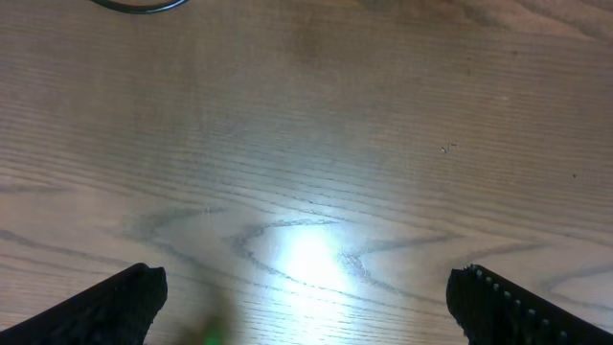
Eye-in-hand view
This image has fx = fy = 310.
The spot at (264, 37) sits 24.9 cm from the camera.
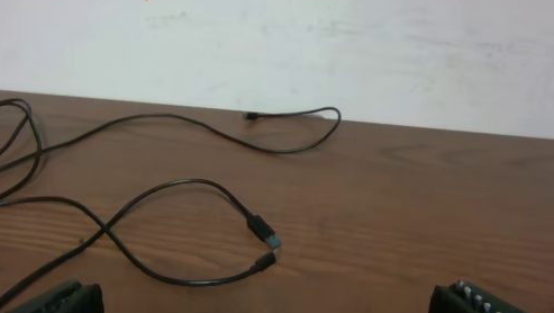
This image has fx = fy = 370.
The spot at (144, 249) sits 32.3 cm from the camera.
